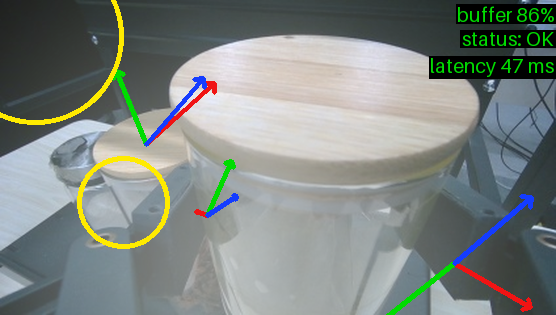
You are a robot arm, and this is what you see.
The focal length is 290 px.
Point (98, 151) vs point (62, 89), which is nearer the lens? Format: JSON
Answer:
{"value": "point (98, 151)"}
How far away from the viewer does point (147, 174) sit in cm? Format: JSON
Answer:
{"value_cm": 13.6}
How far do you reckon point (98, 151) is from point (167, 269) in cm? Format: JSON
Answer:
{"value_cm": 10.8}
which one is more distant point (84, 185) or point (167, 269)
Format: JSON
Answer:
{"value": "point (84, 185)"}
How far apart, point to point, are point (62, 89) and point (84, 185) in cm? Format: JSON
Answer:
{"value_cm": 13.4}
